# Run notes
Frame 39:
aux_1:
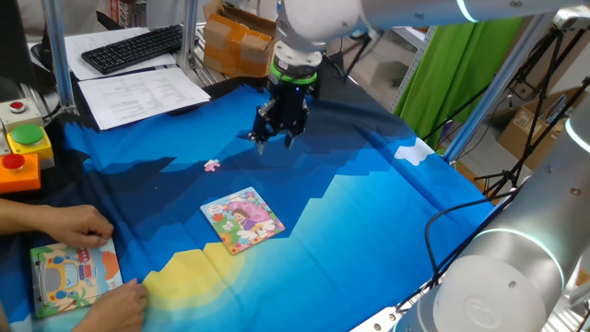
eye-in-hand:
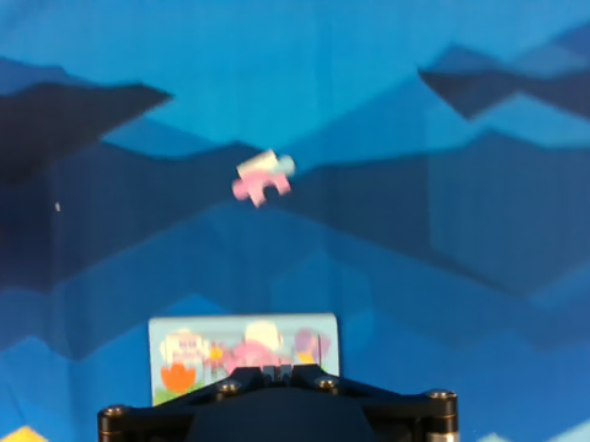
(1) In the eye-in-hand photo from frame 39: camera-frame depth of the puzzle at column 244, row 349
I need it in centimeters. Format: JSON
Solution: {"answer_cm": 44.0}
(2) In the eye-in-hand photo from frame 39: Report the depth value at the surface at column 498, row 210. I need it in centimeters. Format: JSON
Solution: {"answer_cm": 42.8}
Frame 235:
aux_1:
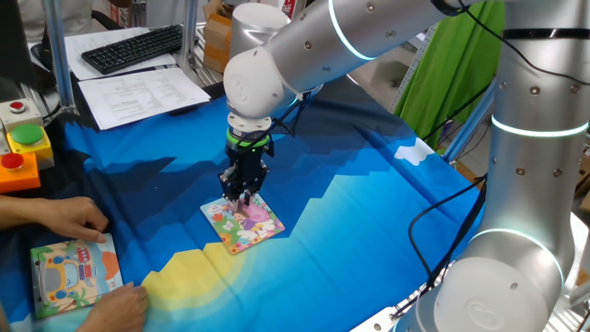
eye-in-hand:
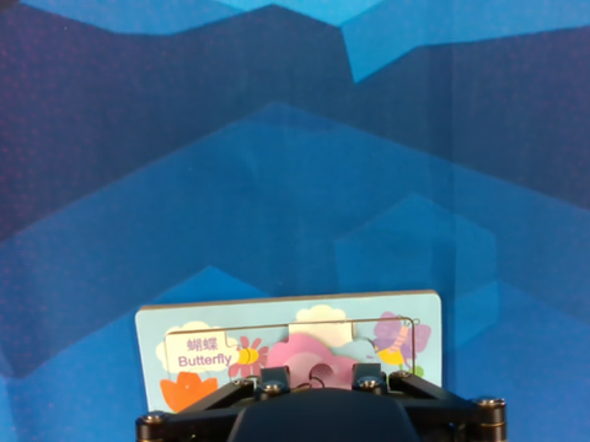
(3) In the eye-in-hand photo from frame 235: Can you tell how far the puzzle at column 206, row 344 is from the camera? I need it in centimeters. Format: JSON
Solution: {"answer_cm": 27.7}
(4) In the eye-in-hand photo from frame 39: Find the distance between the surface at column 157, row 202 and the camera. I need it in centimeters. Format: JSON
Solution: {"answer_cm": 43.3}
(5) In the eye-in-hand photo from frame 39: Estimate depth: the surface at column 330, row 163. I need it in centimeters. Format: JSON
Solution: {"answer_cm": 42.7}
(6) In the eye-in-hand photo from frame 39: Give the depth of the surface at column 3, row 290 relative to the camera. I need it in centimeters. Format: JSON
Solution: {"answer_cm": 44.3}
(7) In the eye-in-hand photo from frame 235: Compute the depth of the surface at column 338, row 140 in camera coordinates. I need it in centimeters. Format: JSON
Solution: {"answer_cm": 25.2}
